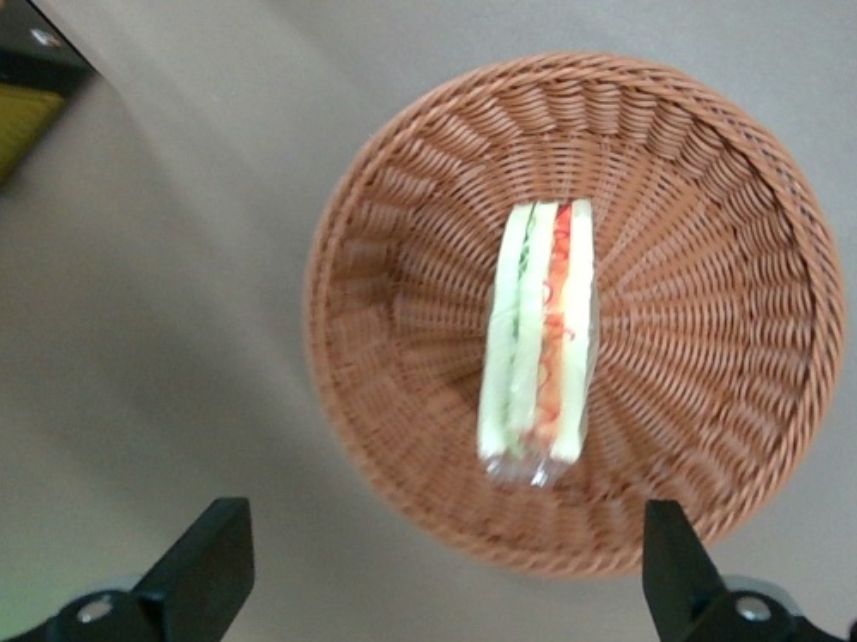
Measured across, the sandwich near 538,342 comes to 5.3 cm.
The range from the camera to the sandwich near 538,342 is 32.0 cm.
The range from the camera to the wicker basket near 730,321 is 39.2 cm.
